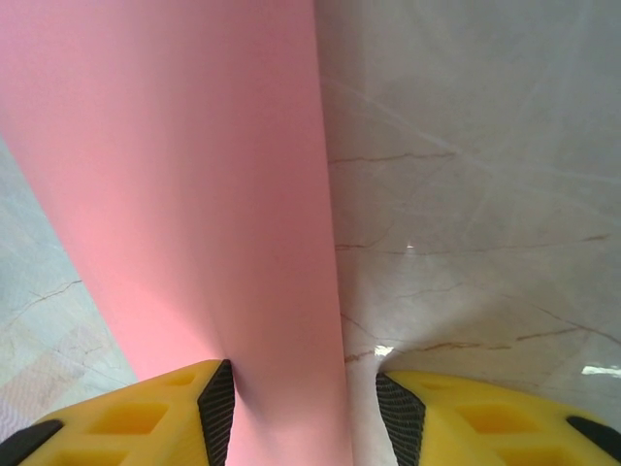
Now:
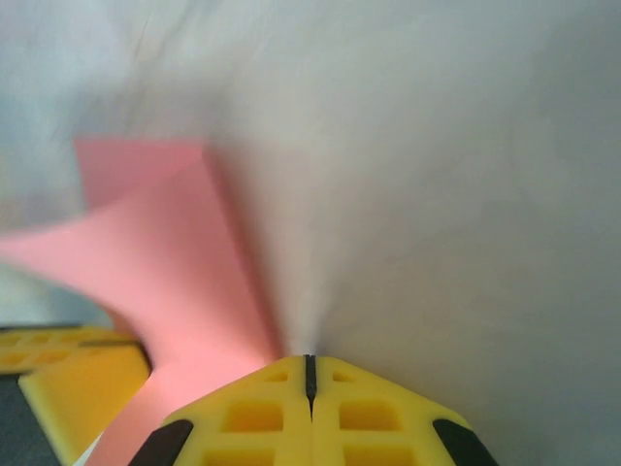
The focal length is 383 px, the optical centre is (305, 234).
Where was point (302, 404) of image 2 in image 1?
moved
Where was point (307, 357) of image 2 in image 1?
on the gripper
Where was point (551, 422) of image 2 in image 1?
out of view
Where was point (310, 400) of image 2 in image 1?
on the gripper
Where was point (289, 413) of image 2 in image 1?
moved
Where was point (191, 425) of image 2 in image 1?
on the gripper
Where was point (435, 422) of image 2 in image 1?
on the gripper
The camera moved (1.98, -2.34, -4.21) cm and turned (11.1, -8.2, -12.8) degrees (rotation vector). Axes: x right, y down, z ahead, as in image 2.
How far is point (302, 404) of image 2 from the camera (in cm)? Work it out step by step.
In image 1: it moved, so can't triangulate
Estimated depth: about 6.8 cm
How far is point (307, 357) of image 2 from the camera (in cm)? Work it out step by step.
In image 1: it moves with the camera, so can't triangulate
Estimated depth: about 8.8 cm
